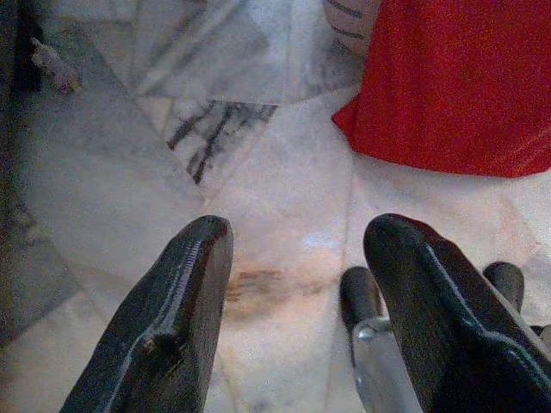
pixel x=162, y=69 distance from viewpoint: 65.6 centimetres
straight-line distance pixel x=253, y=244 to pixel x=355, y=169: 23.1 centimetres
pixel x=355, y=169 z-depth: 63.3 centimetres
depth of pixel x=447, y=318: 6.2 centimetres
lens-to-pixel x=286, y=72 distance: 64.7 centimetres
